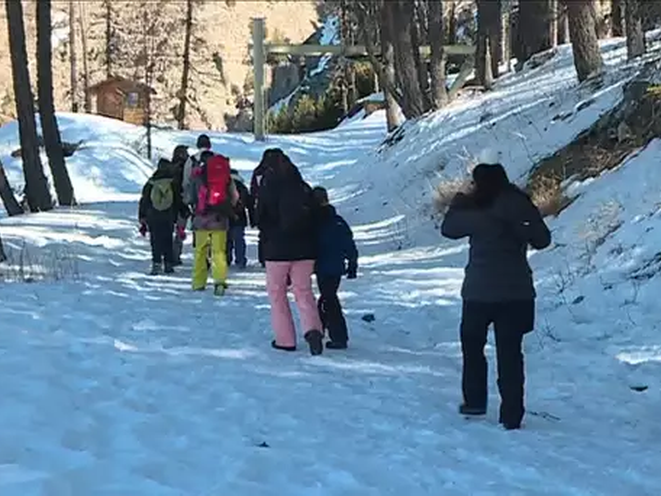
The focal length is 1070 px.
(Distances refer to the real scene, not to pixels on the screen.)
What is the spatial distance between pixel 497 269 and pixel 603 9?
112 feet

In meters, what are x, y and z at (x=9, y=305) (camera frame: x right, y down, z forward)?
(-3.14, 0.56, 10.52)

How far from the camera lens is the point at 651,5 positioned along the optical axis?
30.3 feet

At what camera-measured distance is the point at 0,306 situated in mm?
10396

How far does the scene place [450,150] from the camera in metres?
22.7

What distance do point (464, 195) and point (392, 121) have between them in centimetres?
2878

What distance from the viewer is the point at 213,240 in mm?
12920

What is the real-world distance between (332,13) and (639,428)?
52.0 meters

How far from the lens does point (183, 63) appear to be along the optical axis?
168ft

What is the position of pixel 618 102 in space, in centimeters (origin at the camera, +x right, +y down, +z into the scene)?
(461, -233, 1717)

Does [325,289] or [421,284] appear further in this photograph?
[421,284]

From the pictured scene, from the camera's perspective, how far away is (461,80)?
109 feet

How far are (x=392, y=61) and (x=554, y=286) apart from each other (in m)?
22.5

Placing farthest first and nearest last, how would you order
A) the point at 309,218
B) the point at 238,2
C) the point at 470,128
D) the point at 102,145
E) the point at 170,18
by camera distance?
the point at 238,2
the point at 170,18
the point at 102,145
the point at 470,128
the point at 309,218

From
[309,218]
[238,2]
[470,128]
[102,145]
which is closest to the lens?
[309,218]

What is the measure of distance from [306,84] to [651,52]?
185 feet

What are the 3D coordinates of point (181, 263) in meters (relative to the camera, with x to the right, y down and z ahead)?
(-2.26, 0.23, 16.37)

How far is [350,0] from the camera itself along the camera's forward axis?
35092mm

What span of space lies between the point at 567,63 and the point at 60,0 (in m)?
47.3

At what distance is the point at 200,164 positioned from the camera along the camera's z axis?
1413 centimetres

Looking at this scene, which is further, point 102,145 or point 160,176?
point 102,145

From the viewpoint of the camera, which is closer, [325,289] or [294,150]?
[325,289]

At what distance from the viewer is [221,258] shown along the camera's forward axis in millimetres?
12912
